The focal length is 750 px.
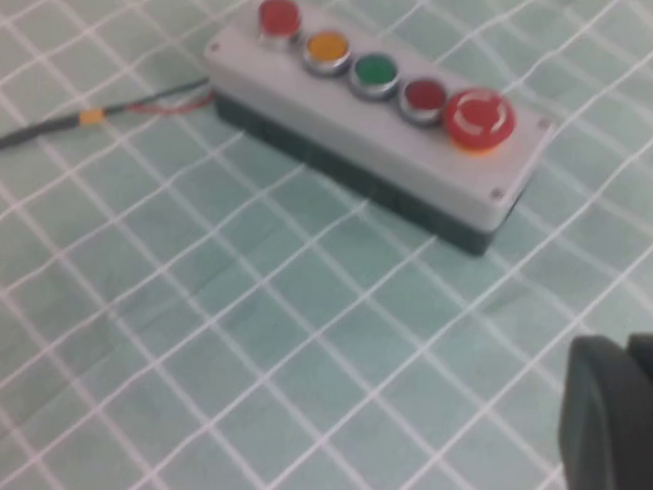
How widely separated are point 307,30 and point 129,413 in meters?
0.247

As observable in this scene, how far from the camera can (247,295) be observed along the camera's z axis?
452 mm

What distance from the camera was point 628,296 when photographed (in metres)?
0.454

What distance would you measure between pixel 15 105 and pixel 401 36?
10.83 inches

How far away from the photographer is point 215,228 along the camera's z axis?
0.475 metres

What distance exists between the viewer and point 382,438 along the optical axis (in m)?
0.411

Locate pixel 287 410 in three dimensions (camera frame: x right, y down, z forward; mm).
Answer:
(-21, 92, 418)

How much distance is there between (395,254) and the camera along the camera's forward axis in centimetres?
46.7

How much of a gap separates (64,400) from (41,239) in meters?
0.107

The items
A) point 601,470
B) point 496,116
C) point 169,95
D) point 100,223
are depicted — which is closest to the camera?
point 601,470

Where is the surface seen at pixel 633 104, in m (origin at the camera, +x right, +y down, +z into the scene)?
(0.214, -0.098, 0.528)

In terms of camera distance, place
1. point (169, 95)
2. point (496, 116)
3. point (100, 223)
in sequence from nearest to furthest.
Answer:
point (496, 116) → point (100, 223) → point (169, 95)

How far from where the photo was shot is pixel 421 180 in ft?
1.403

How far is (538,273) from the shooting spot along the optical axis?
46.3 centimetres

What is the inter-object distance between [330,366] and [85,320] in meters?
0.146

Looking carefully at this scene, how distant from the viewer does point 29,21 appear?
0.559m

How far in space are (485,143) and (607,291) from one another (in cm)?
12.8

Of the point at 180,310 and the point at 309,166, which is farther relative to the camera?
the point at 309,166

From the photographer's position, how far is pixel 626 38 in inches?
22.01

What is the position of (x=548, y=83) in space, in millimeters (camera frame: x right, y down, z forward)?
(157, -115, 536)

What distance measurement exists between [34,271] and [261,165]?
155 mm

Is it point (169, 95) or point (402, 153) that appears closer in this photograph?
point (402, 153)

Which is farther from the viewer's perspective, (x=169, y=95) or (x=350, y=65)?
(x=169, y=95)
